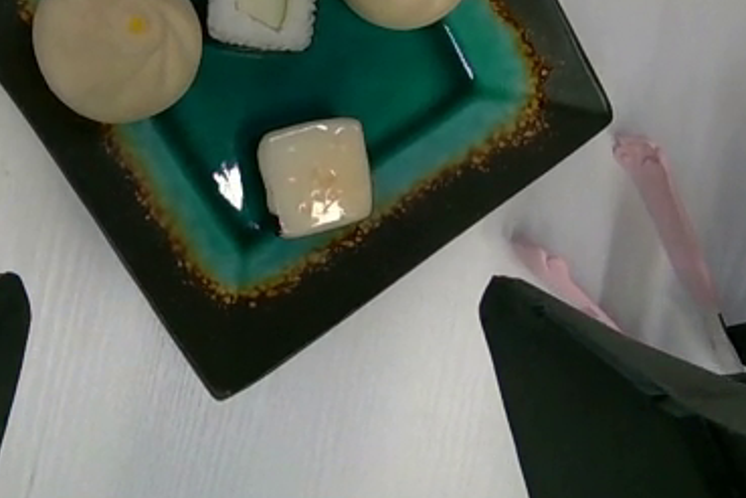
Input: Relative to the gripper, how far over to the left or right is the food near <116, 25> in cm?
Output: left: 5.0 centimetres
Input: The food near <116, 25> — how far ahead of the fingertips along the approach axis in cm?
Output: 12.9 centimetres
